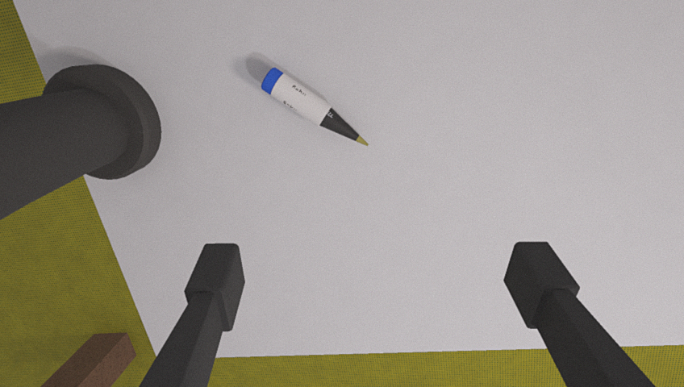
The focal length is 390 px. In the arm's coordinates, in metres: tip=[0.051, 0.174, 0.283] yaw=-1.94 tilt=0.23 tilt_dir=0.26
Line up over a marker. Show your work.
Marker: at (307, 104)
Where the gripper would land: (387, 115)
Gap right in the picture ≈ -0.057 m
Gap up in the picture ≈ 0.010 m
Picture right, in the arm's axes = (cos(yaw), sin(yaw)) = (cos(-1.94), sin(-1.94)) = (-0.361, -0.933)
Picture up, in the arm's axes = (-sin(yaw), cos(yaw)) = (0.933, -0.361)
Move = gap right × picture right + gap up × picture up = -0.057 × (-0.361, -0.933) + 0.010 × (0.933, -0.361) = (0.030, 0.050) m
Target = tip + move = (0.051, 0.174) + (0.030, 0.050) = (0.081, 0.224) m
Length of the move = √(0.030² + 0.050²) = 0.058 m
Lined up before the move (within 0.02 m)? 0.058 ≥ 0.02, so no
